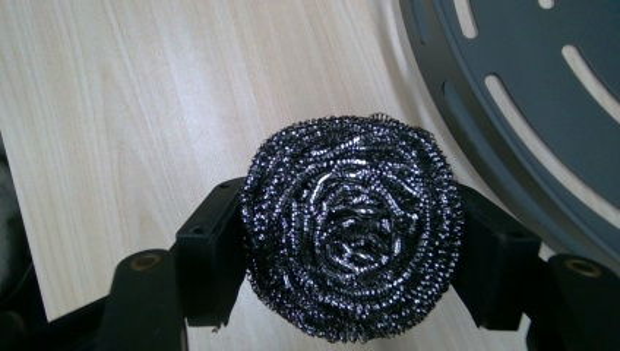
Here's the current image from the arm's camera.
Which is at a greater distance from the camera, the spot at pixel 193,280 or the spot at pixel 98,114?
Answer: the spot at pixel 98,114
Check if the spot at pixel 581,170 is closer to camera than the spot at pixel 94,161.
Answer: yes
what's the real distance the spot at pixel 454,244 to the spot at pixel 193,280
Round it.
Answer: approx. 5 centimetres
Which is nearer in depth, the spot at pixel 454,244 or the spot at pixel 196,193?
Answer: the spot at pixel 454,244
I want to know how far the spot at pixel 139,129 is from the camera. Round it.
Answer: approx. 18 centimetres
